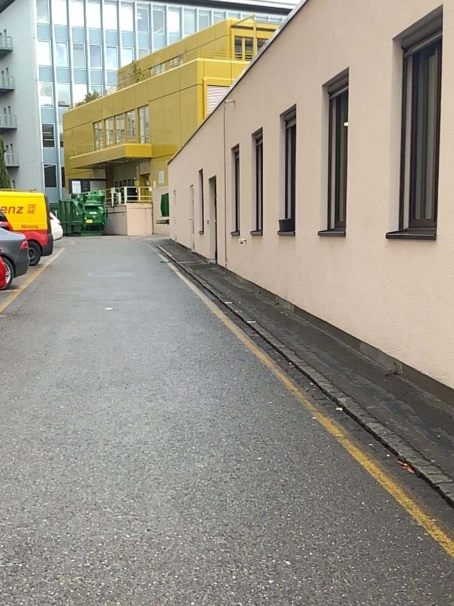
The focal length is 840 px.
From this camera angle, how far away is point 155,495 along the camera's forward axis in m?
4.37

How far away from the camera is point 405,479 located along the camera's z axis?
484 centimetres

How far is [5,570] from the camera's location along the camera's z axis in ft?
11.3

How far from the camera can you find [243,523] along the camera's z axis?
406 centimetres

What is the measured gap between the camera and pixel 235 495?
14.4ft

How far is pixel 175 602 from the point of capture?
10.6 feet

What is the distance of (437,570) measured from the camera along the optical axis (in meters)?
3.65

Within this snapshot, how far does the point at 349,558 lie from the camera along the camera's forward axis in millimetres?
3730

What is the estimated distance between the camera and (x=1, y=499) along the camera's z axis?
168 inches
